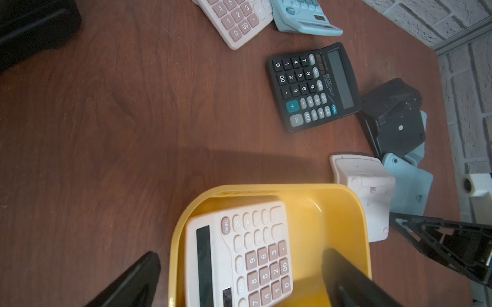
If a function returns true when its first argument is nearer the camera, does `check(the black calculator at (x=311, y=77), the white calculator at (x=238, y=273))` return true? No
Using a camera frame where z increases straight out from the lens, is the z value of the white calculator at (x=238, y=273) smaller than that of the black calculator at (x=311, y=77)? Yes
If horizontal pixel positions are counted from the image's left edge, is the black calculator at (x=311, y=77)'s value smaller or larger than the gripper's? Larger
